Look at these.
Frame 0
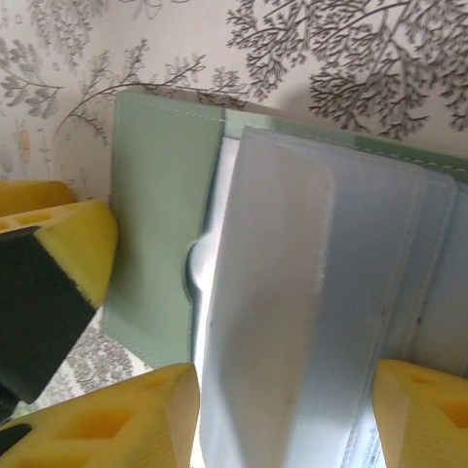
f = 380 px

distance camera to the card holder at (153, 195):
13.7 cm
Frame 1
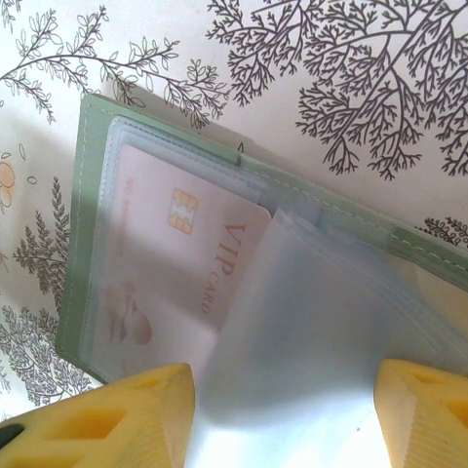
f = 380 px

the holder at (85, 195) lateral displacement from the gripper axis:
6.6 cm left
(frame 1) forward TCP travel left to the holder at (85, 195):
5.1 cm
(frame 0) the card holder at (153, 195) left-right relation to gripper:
left
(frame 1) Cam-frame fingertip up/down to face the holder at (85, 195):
up
